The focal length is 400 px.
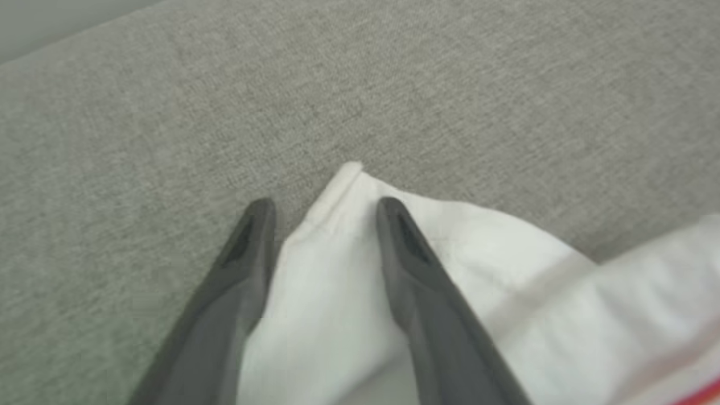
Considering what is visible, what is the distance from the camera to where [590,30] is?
0.128 m

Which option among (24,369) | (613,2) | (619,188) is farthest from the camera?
(613,2)

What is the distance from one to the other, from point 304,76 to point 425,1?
50mm

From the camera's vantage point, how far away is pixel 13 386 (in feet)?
0.271

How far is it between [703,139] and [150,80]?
16.2 centimetres

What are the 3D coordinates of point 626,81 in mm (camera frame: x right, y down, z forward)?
(81, -37, 121)

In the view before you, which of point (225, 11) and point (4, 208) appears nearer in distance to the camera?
point (4, 208)

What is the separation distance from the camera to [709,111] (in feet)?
0.388

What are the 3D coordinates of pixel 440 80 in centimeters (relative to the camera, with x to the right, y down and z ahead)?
(2.4, -3.6, 11.8)

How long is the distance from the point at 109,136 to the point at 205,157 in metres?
0.029

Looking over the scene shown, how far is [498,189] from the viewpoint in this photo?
10.5 centimetres

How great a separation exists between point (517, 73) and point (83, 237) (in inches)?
5.07

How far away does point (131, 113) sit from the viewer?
0.110 meters

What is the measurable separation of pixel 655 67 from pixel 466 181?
7.5 cm

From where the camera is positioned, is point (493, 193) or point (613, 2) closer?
point (493, 193)

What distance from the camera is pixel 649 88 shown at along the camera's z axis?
4.73 inches

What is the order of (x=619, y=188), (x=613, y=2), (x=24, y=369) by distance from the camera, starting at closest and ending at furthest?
(x=24, y=369) < (x=619, y=188) < (x=613, y=2)

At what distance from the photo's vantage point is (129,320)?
0.291 feet

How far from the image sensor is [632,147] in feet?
0.367

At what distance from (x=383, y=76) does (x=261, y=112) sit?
0.038 m

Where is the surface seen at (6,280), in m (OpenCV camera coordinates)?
(-0.086, 0.019, 0.091)

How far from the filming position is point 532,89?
11.8cm
